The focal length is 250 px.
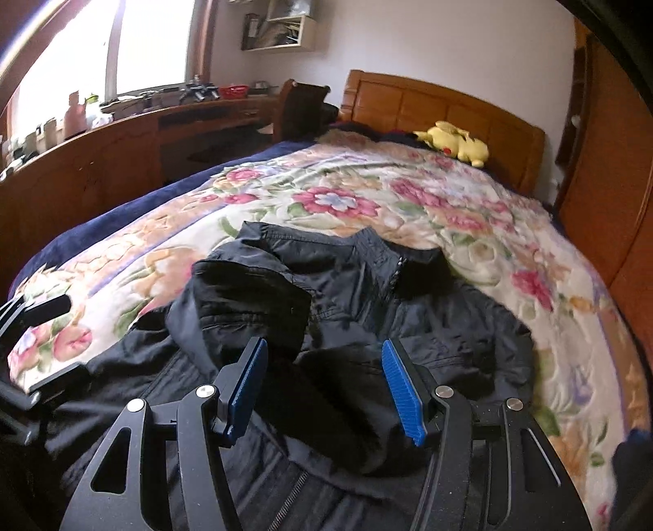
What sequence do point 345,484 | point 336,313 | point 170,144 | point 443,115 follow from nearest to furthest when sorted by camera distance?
point 345,484
point 336,313
point 170,144
point 443,115

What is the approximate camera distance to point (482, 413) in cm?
6.2

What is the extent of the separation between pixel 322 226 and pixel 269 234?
0.376ft

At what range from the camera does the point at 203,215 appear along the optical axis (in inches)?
17.06

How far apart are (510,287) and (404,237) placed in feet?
0.770

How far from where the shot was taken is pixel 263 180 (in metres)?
0.601

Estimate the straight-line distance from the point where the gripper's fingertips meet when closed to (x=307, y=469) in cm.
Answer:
13.2

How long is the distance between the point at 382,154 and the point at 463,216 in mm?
592

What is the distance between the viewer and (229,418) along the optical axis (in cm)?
6.5

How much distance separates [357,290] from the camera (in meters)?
0.326

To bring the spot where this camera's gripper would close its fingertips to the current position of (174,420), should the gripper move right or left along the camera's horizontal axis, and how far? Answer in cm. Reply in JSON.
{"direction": "left", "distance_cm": 4.8}

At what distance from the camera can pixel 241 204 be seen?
0.476m

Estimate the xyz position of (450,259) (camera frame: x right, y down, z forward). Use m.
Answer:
(0.235, -0.029, 0.437)

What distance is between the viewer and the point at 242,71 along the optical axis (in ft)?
4.703

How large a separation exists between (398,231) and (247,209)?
0.961ft

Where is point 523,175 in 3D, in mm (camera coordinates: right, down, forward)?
(1363, -687, 1267)

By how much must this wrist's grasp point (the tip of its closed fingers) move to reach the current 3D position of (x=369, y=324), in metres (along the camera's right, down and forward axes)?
(0.051, 0.021, 0.162)

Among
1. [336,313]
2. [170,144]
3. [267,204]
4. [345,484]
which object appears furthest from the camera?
[170,144]

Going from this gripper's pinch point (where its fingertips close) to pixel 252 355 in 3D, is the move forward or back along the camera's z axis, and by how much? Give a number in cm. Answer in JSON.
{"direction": "back", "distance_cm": 3.1}

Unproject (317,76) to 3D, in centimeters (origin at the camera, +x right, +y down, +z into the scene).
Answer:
(-5.0, -137.1, 138.5)

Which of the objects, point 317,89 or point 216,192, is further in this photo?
point 317,89

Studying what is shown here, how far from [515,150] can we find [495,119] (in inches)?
9.61

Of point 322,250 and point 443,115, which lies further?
point 443,115

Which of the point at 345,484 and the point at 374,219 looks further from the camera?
the point at 374,219

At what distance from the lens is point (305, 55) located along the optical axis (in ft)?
4.281

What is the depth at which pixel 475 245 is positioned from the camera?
19.84 inches

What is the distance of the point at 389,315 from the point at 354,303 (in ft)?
0.153
